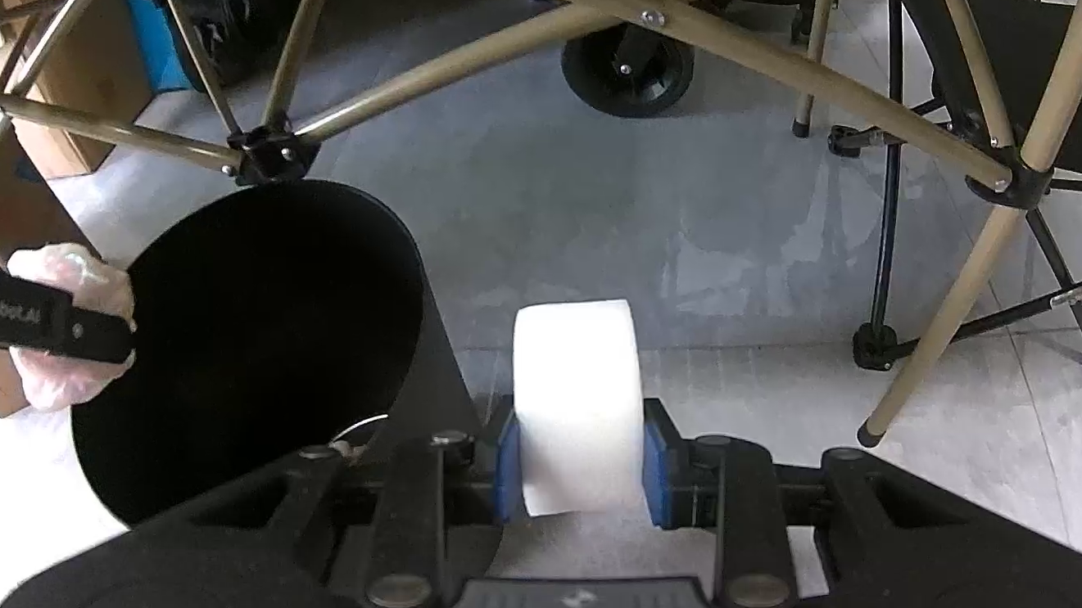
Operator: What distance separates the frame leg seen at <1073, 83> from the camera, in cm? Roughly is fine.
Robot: Around 20 cm.
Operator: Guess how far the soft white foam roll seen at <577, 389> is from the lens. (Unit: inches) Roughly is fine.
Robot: Maybe 5 in.
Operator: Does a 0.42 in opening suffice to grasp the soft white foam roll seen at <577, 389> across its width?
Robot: Nope.
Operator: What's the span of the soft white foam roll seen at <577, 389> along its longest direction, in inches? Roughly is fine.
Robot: Somewhere around 2 in.
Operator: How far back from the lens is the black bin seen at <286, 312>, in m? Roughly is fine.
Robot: About 0.39 m.
